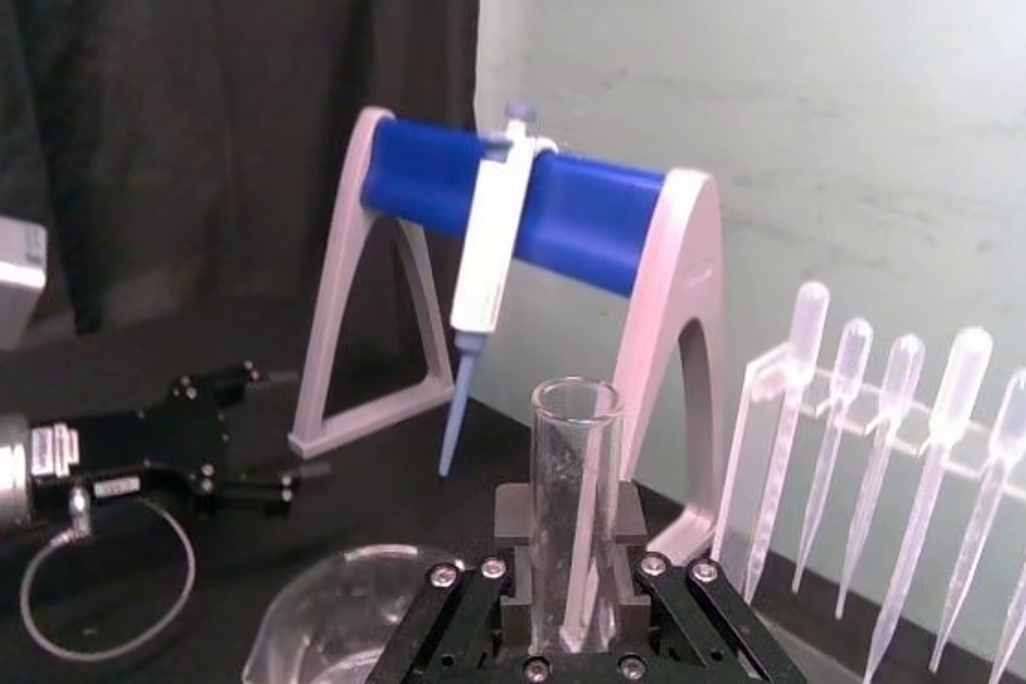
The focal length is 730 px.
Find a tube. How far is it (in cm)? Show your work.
Location: (556, 607)
Opposite edges: (531, 515), (614, 516)
Apparent size = sqrt((614 - 531)^2 + (516 - 515)^2) = 83 px
Actual size ≈ 1.6 cm
Distance from the camera = focal length * actual size / apparent size = 730 * 1.6 / 83 = 14.1 cm
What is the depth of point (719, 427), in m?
0.47
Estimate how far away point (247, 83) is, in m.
0.81
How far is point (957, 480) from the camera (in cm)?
68.9
